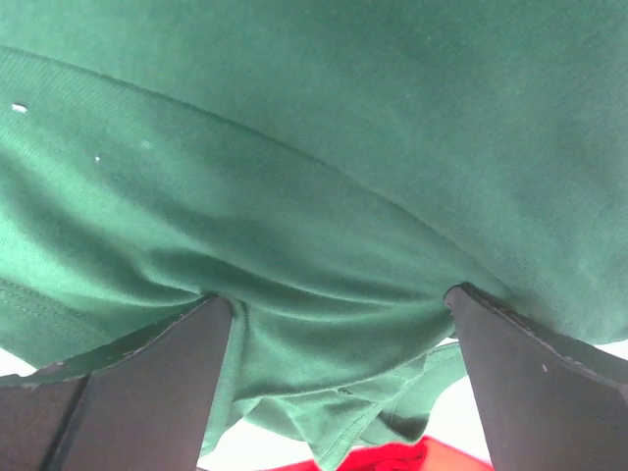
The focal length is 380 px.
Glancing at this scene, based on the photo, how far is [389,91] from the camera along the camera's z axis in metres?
0.103

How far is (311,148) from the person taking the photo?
0.111m

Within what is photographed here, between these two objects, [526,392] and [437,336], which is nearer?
[526,392]

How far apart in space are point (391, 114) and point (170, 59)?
2.37 inches

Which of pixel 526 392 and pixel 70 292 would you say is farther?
pixel 70 292

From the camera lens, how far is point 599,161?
0.366 ft

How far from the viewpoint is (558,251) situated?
12.6cm

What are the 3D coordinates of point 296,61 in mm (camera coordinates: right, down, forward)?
(-5, -46, 98)

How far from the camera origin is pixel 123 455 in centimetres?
8.3

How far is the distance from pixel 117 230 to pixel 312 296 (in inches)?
2.82

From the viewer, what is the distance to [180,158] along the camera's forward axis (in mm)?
112

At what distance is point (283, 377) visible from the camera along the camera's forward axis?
0.543 ft

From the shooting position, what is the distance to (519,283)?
12.7 cm

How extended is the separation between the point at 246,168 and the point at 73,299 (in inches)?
3.48

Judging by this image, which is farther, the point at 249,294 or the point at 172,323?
the point at 249,294

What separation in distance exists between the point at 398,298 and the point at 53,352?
0.445 feet

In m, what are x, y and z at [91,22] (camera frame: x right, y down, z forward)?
(-0.055, -0.054, 0.093)

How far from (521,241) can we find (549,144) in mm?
31

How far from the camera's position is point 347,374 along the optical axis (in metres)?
0.159

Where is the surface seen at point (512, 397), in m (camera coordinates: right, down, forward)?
(0.050, 0.040, 0.096)

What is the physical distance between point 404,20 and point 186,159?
70 mm
